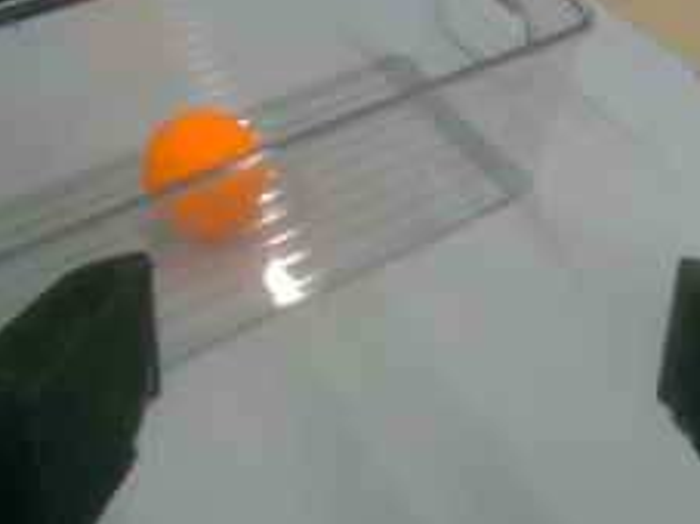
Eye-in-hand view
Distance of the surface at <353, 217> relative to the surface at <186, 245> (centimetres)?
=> About 5.7 centimeters.
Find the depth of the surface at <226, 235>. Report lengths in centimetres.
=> About 18.4 centimeters.
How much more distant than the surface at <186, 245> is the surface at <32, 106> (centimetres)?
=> About 5.0 centimeters.
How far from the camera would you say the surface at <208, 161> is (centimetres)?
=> About 21.2 centimeters.
